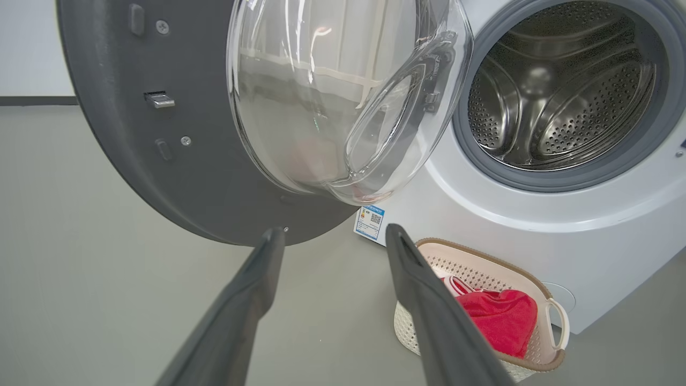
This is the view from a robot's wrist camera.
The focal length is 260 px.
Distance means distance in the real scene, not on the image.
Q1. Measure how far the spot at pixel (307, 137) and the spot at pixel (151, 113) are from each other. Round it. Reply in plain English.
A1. Roughly 12 cm.

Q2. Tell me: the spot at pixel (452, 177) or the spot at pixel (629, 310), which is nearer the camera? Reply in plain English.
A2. That's the spot at pixel (452, 177).

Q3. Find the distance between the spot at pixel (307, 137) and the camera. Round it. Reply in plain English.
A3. Somewhere near 24 cm.

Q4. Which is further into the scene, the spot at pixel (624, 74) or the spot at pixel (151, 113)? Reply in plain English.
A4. The spot at pixel (624, 74) sits farther back.

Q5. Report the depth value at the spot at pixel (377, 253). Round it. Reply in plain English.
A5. The camera is 69 cm from the spot at pixel (377, 253).

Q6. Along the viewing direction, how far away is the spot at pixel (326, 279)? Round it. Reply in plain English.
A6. About 60 cm.

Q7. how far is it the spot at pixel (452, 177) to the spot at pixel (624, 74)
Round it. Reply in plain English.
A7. Around 44 cm, point to point.

